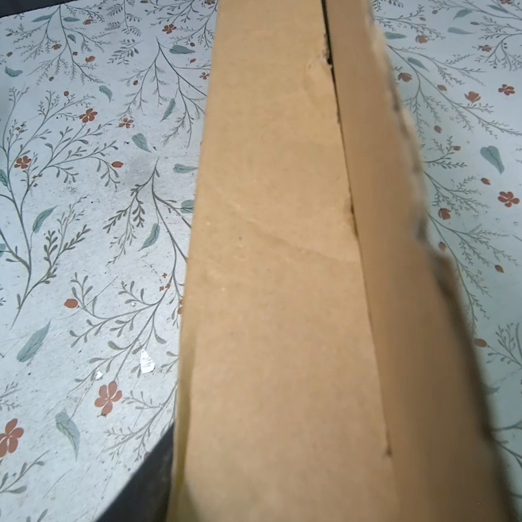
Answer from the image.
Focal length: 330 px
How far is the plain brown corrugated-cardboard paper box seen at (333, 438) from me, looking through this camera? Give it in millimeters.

About 71 mm.

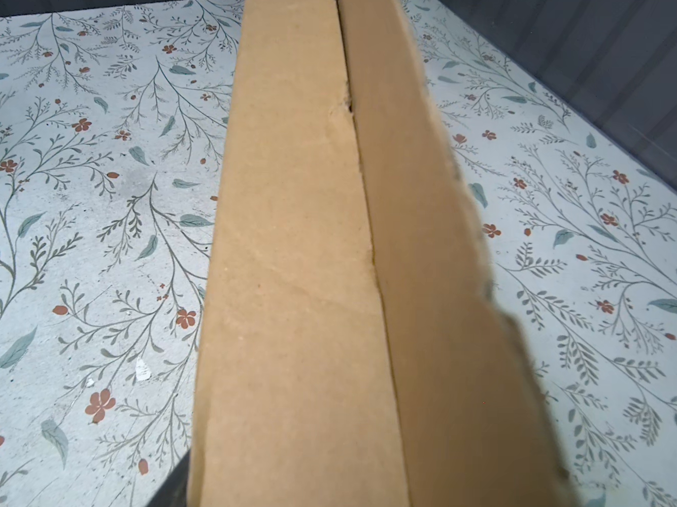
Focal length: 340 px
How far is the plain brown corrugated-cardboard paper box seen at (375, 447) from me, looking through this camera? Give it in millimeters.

About 71 mm.

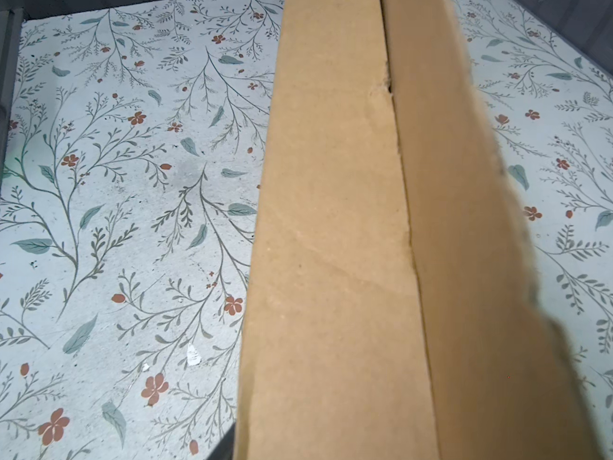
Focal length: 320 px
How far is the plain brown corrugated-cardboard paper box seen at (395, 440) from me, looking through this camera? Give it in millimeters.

About 69 mm.

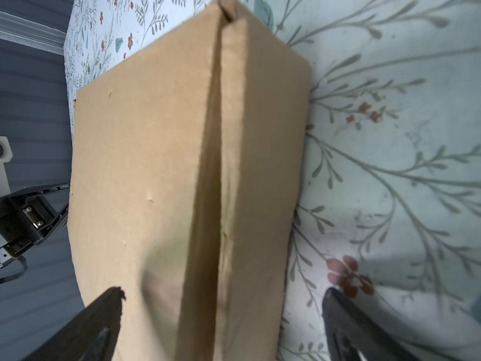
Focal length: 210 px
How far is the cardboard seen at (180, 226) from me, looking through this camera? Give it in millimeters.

About 81 mm.

